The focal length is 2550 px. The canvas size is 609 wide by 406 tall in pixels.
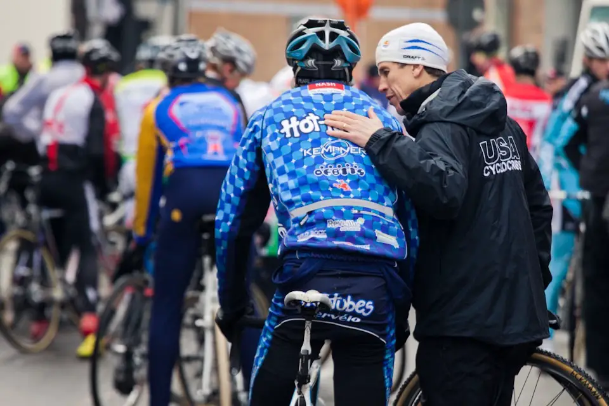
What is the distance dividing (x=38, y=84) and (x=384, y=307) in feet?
42.2

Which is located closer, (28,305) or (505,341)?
(505,341)

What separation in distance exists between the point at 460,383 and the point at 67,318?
527 inches

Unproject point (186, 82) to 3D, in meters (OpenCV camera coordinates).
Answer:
(-0.64, -0.65, 13.77)

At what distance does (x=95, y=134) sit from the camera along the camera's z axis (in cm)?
1966

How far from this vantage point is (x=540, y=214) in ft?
31.7

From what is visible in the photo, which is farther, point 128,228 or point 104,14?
point 104,14

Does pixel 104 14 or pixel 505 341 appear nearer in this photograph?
pixel 505 341

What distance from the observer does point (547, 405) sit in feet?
32.4

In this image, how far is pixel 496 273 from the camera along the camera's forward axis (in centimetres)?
877

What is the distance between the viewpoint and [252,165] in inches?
363

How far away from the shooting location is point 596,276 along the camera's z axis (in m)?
16.7

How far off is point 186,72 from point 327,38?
452 centimetres

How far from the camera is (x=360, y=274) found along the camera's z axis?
8.73 metres

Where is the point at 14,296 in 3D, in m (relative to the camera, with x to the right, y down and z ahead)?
(-2.24, 0.72, 19.72)

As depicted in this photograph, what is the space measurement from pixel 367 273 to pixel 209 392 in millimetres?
4144

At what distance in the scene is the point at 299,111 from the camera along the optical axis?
896 cm

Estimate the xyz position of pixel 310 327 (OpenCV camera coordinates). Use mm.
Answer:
(21, 428, 8750)

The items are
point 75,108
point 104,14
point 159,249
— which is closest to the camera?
point 159,249

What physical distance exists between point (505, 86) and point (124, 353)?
678 cm

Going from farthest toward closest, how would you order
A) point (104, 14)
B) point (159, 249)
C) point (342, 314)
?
point (104, 14), point (159, 249), point (342, 314)

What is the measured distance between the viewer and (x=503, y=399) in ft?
30.6

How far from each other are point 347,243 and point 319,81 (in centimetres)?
83
